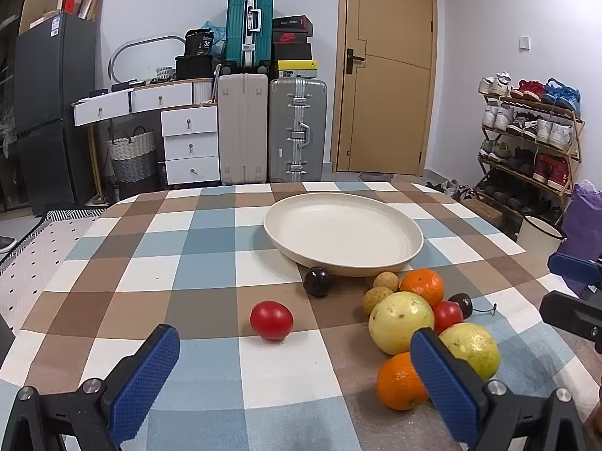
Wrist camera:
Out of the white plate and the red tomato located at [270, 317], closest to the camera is the red tomato.
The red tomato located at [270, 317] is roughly 1.5 inches across.
